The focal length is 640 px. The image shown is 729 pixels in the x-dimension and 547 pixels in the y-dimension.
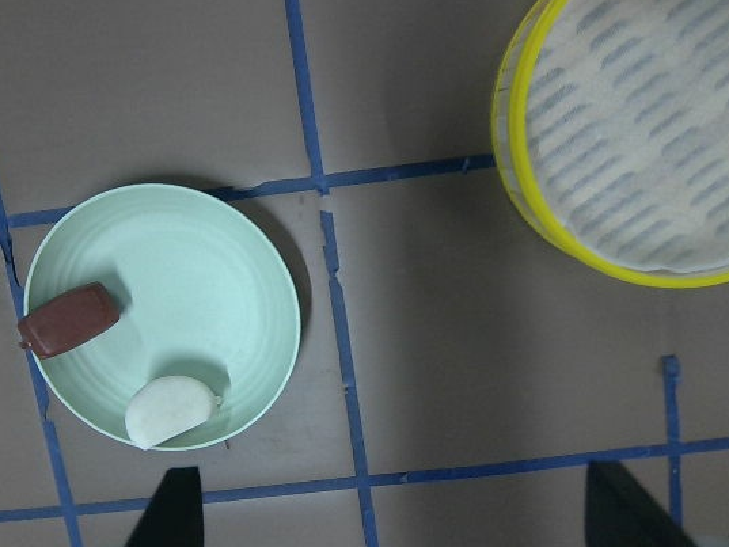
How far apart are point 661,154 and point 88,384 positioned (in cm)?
44.3

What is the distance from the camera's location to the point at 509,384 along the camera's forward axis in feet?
1.660

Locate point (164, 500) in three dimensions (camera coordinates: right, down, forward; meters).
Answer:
(-0.041, 0.046, 0.131)

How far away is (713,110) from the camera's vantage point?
40.6 centimetres

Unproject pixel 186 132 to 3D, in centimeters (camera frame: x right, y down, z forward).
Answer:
(-12.7, -10.1, 44.7)

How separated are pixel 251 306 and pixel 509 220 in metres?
0.202

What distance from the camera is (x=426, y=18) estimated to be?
42.4 centimetres

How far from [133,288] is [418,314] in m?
0.217

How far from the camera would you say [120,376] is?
0.495m

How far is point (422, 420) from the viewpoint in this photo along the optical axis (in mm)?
515

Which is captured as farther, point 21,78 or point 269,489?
point 269,489

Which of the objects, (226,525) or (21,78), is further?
(226,525)

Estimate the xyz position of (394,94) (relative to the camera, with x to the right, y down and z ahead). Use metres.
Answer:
(0.021, -0.125, 0.439)

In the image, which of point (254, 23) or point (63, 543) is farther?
point (63, 543)

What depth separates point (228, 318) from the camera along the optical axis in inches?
19.00

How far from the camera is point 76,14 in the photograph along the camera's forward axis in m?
0.424

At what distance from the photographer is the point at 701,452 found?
1.718 feet

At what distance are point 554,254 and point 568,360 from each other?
0.087m

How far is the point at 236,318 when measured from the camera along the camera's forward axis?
48.2 cm

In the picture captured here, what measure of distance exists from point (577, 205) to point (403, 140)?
0.126 m

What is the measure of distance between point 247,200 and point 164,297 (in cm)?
9.9
